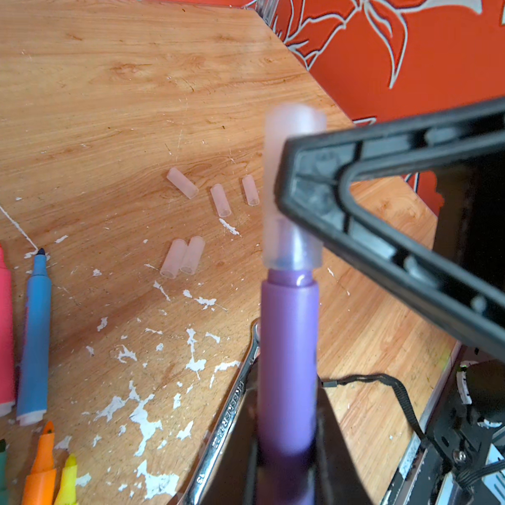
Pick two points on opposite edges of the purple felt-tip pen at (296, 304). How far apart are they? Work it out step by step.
True span ≈ 1.5 cm
Edges: (260, 303), (319, 305)
Apparent span = √((319 - 260)² + (305 - 303)²) = 59 px
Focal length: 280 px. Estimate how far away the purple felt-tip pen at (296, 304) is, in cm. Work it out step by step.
Distance = focal length × true span / apparent span = 280 × 1.5 / 59 = 7.1 cm
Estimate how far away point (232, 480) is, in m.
0.064
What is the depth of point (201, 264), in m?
0.300
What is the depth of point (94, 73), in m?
0.362
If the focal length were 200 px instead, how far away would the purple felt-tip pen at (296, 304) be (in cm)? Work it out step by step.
Distance = focal length × true span / apparent span = 200 × 1.5 / 59 = 5.1 cm
